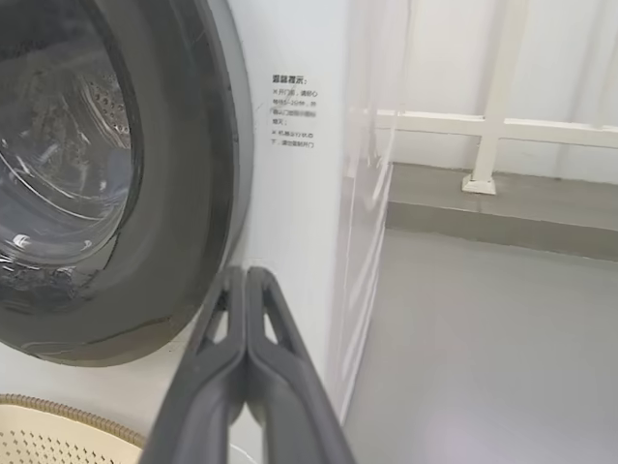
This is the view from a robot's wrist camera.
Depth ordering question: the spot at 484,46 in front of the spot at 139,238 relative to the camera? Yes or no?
no
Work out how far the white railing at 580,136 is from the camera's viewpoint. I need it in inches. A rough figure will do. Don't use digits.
thirty-nine inches
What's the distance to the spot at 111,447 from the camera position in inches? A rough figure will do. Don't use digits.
eighteen inches
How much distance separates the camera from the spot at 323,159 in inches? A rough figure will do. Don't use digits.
twelve inches
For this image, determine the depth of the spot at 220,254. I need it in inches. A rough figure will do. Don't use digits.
twelve inches
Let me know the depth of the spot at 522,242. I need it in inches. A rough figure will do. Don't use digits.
forty-two inches
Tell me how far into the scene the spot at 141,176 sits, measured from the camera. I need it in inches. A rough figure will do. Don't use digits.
twelve inches
